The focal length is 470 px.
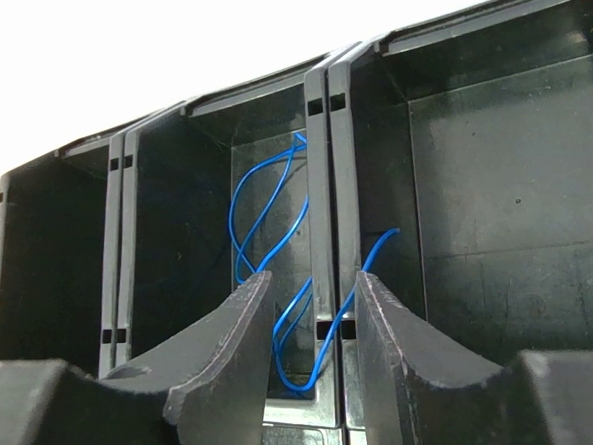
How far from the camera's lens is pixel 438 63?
0.723ft

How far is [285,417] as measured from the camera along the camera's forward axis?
174mm

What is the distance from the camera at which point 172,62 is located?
291 mm

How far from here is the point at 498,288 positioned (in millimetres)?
215

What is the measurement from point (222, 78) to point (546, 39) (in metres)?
0.180

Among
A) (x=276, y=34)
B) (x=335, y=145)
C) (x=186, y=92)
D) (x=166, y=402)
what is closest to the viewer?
(x=166, y=402)

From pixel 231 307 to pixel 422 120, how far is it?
17.5 cm

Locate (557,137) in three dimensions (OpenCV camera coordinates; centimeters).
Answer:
(12.1, -3.9, 21.1)

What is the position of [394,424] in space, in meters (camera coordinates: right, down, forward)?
(0.013, 0.026, 0.059)

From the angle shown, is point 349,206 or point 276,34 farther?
point 276,34

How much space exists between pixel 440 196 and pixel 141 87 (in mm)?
208

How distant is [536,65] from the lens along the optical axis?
21.8 centimetres

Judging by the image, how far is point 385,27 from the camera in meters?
0.233

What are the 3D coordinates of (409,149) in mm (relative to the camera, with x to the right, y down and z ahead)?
(60, -39, 244)

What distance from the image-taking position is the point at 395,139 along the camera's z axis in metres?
0.226

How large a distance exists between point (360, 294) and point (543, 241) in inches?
5.07

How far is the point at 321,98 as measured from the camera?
19.0cm

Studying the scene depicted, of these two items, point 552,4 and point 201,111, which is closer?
point 552,4

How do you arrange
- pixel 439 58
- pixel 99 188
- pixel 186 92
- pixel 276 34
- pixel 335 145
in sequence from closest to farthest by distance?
pixel 335 145
pixel 439 58
pixel 276 34
pixel 186 92
pixel 99 188

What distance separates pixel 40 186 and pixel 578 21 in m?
0.327

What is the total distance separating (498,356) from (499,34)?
14.5 cm

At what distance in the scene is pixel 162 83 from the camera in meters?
0.306

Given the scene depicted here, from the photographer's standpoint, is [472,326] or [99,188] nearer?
[472,326]
